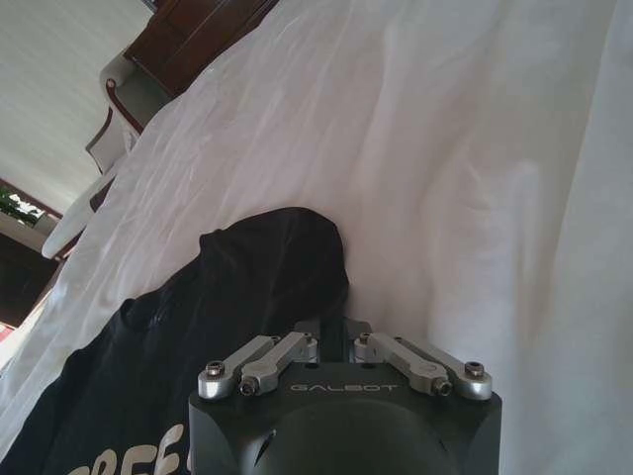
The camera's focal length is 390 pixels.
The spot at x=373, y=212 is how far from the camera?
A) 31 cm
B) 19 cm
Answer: A
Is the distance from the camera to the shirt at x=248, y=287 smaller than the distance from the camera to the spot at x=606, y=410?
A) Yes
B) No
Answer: B
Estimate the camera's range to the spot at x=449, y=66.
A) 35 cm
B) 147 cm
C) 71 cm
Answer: A
